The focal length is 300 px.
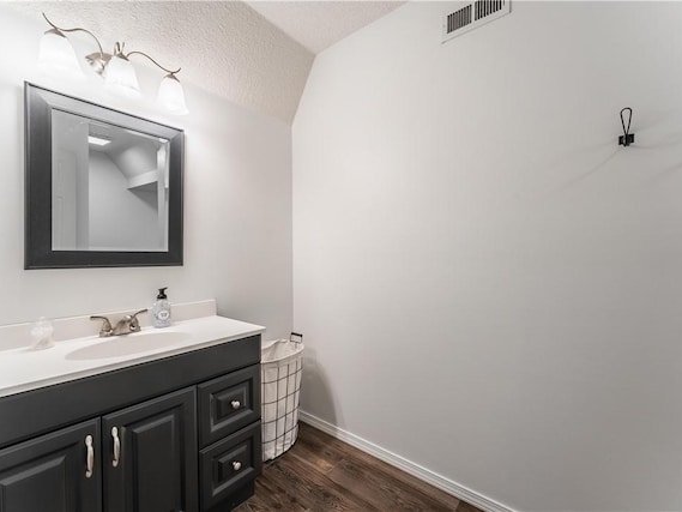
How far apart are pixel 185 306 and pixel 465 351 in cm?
149

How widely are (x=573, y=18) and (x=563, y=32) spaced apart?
51 mm

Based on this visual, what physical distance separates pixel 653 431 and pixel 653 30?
140cm

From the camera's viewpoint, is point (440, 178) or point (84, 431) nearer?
point (84, 431)

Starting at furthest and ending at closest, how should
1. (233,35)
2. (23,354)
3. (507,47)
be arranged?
(233,35) → (507,47) → (23,354)

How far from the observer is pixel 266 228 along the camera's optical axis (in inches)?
82.2

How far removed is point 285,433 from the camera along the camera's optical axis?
1.84 m

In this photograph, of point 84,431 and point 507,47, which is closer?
point 84,431

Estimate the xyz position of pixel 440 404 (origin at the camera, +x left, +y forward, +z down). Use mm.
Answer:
(-517, 1575, 771)

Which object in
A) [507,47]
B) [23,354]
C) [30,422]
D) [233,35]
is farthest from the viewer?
[233,35]

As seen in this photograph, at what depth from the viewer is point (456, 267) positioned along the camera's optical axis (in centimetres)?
150

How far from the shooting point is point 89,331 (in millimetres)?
1366

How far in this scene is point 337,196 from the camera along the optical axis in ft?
6.46

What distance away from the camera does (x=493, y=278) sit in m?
1.40

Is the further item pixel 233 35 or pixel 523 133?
pixel 233 35

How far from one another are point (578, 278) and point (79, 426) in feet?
6.05

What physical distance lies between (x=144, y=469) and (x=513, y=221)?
1760 millimetres

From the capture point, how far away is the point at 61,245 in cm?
129

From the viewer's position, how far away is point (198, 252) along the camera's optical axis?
175cm

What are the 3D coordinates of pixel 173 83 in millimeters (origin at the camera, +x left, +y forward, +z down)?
(829, 1509, -853)

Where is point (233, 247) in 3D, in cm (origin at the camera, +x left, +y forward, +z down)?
(67, 191, -5)

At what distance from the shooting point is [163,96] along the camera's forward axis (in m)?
1.51

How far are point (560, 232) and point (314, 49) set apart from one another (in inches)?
72.5
